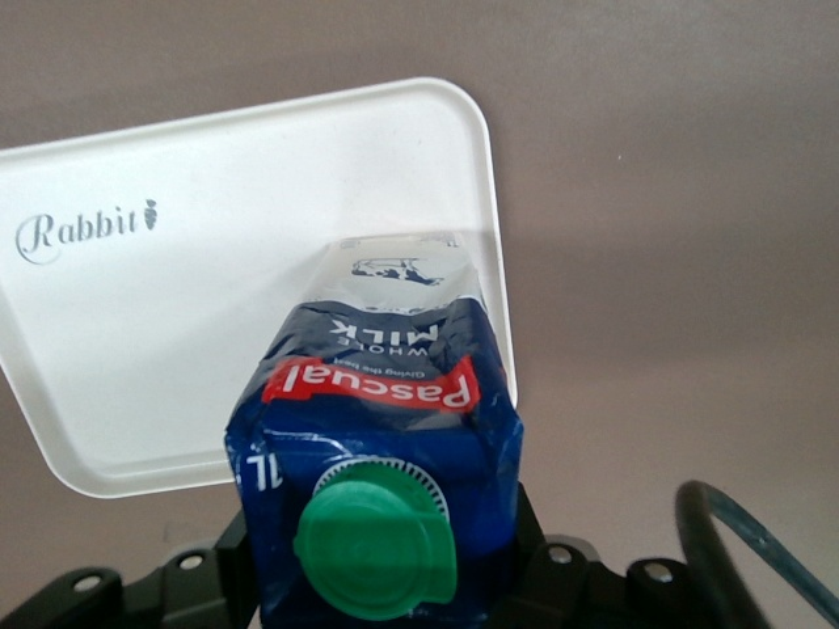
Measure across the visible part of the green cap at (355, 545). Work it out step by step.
Actual size ≈ 3.1 cm
Edges: (302, 562), (445, 519)
Size in pixels = sqrt((445 - 302)^2 + (562 - 519)^2) = 149 px
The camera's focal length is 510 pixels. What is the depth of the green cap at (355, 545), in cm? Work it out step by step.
Distance from the camera = focal length * actual size / size in pixels = 510 * 3.1 / 149 = 10.6 cm
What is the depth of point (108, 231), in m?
0.281
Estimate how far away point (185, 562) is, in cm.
11.0
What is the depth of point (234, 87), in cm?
26.4
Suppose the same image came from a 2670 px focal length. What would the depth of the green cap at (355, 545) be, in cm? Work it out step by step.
Distance from the camera = focal length * actual size / size in pixels = 2670 * 3.1 / 149 = 55.6 cm
